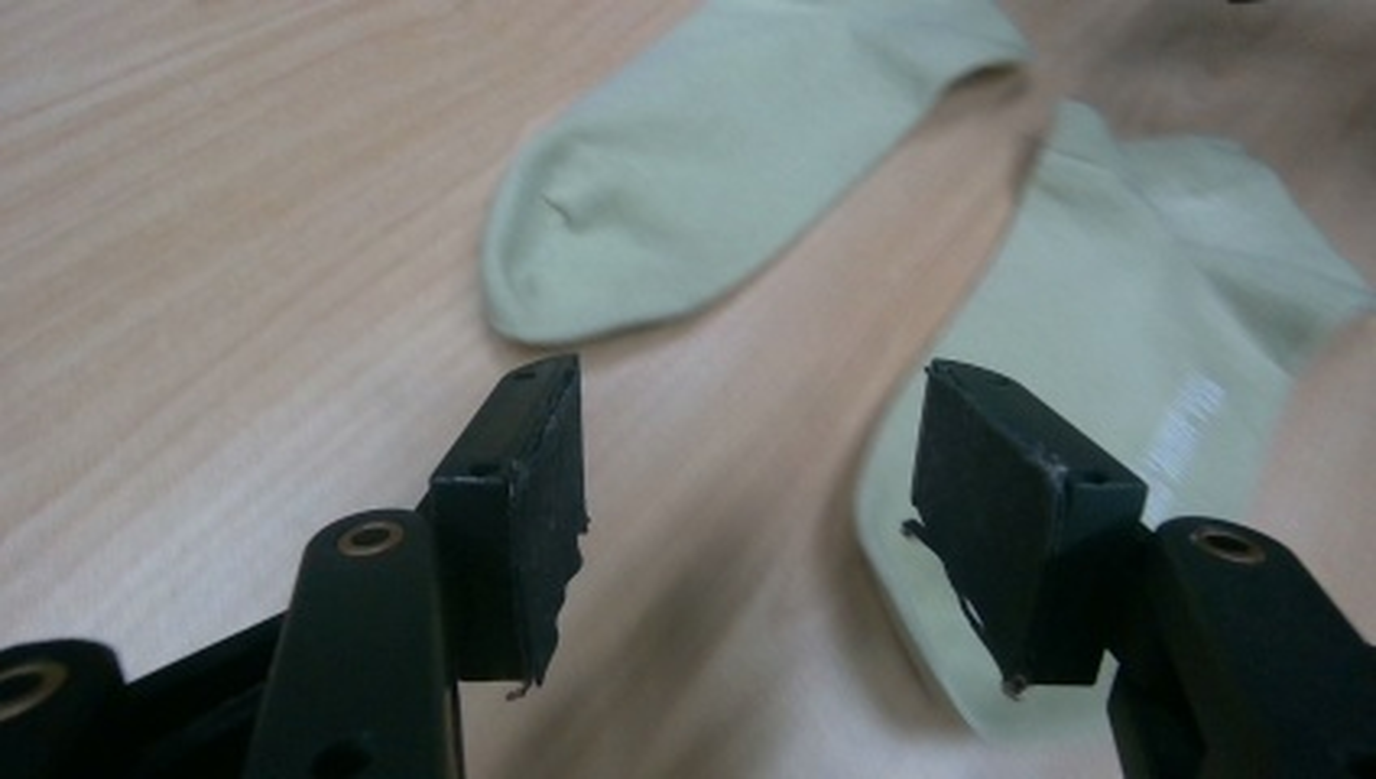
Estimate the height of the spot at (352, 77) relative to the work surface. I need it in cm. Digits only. 0.0
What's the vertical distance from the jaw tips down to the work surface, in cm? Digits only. 4.3
